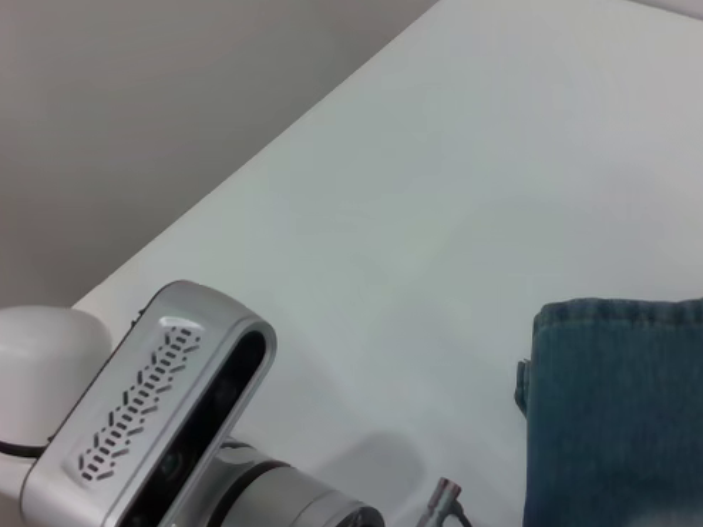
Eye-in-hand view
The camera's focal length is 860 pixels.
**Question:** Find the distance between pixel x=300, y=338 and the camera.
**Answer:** around 0.656 metres

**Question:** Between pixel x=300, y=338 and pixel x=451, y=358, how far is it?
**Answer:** around 0.137 metres

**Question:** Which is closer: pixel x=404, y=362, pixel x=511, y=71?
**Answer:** pixel x=404, y=362

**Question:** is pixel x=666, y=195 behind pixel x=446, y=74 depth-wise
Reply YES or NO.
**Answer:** NO

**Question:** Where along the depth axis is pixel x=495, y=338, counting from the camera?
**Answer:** around 0.559 metres

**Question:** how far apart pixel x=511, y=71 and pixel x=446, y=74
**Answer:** around 0.074 metres

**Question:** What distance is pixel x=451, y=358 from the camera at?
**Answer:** around 0.567 metres

